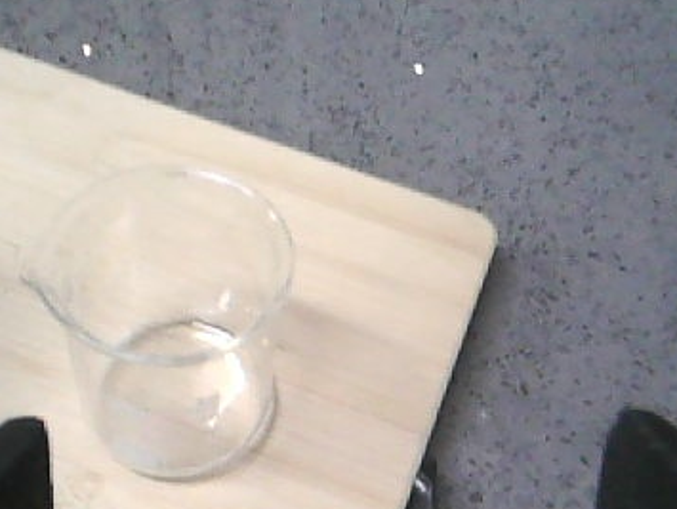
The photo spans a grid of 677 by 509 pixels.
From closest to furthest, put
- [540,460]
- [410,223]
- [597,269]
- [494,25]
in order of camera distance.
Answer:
1. [540,460]
2. [410,223]
3. [597,269]
4. [494,25]

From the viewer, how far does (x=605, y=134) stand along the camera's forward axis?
0.332m

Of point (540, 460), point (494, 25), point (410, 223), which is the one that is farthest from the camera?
point (494, 25)

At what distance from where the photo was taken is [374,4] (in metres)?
0.363

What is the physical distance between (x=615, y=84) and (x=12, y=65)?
8.41 inches

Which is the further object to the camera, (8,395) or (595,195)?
(595,195)

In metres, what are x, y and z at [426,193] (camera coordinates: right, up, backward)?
(0.029, 0.020, -0.306)

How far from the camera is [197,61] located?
1.089ft

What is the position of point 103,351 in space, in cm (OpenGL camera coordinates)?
(-4.4, -1.8, -17.6)

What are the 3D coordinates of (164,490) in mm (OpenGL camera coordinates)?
(-40, -54, -217)

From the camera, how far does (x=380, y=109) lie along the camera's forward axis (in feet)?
1.075

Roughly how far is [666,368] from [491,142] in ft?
0.320

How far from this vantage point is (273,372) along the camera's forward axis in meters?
0.236

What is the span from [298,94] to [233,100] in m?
0.023

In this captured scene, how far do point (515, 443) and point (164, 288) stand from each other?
103 millimetres

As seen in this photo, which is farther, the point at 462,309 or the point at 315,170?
the point at 315,170

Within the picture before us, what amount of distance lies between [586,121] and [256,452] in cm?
18.2

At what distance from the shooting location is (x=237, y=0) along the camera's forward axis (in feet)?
1.165

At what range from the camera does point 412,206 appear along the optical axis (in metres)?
0.276

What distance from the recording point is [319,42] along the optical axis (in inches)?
13.60

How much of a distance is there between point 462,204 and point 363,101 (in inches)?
2.17

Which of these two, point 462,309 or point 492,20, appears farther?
point 492,20

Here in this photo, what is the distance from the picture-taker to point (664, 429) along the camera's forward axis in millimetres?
109
